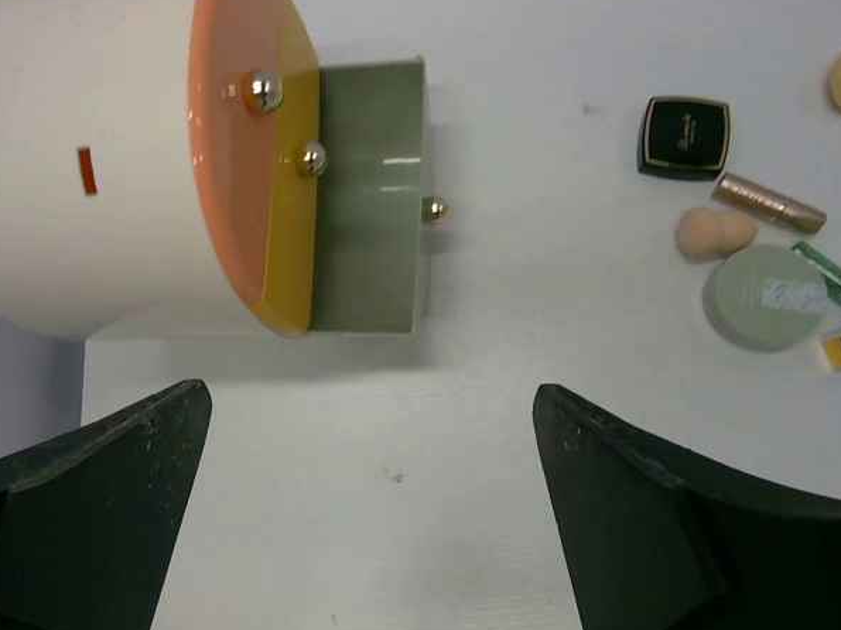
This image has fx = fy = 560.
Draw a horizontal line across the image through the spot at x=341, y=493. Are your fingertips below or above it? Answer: In the image, the fingertips are above the spot at x=341, y=493.
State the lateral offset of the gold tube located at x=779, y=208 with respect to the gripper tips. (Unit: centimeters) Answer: 30.3 cm right, roughly.
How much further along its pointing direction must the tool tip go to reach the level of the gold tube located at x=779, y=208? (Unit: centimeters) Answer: That'd be 26.0 cm.
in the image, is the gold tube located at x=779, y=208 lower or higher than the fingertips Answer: The gold tube located at x=779, y=208 is higher in the image.
